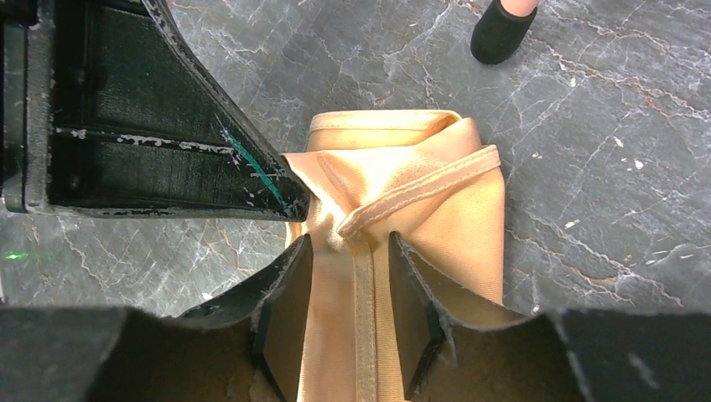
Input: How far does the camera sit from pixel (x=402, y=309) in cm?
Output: 10.6
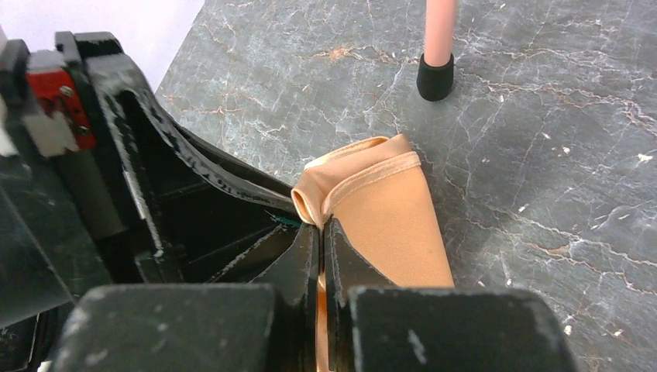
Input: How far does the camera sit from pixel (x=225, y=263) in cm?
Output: 12.9
